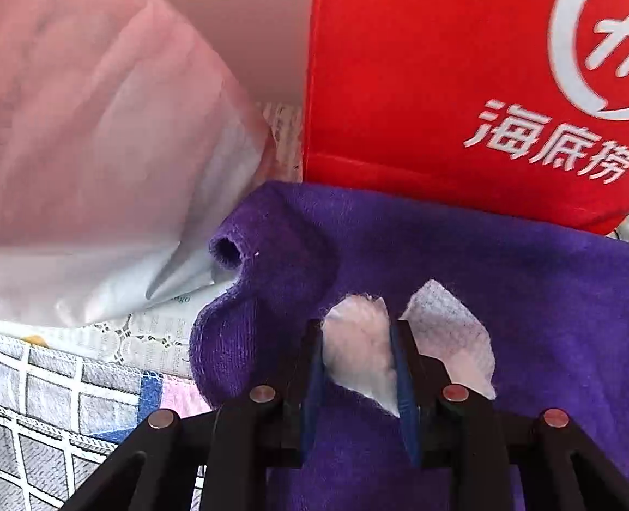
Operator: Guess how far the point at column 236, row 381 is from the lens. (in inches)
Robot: 4.4 inches.
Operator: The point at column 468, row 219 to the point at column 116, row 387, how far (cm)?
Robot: 19.8 centimetres.
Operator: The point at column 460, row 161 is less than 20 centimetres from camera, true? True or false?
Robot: True.
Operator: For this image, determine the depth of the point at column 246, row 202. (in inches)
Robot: 4.9 inches.
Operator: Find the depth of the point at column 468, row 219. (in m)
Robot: 0.155 metres.
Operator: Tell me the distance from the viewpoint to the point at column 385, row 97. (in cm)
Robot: 11.0 centimetres.
